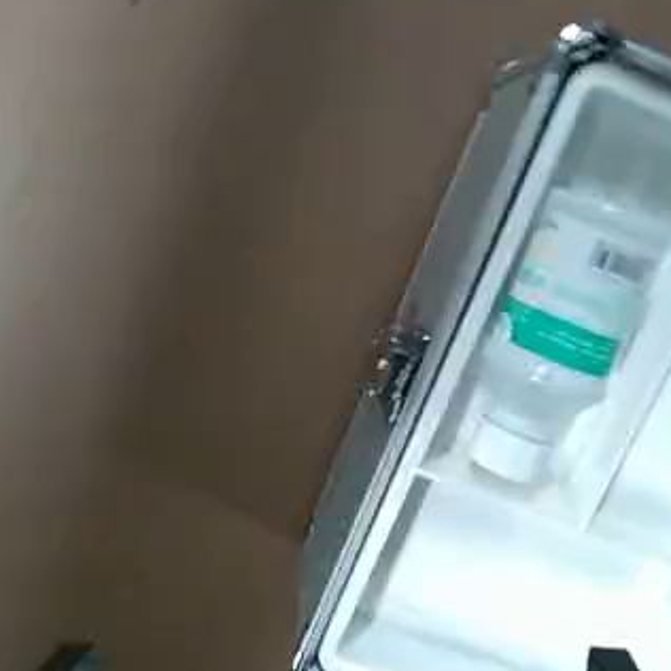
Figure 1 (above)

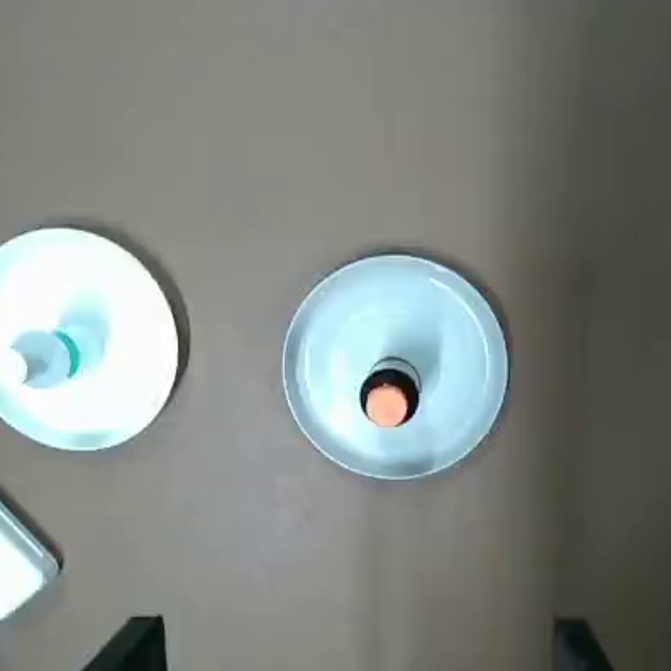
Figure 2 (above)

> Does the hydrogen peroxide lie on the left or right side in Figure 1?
right
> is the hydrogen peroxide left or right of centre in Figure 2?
left
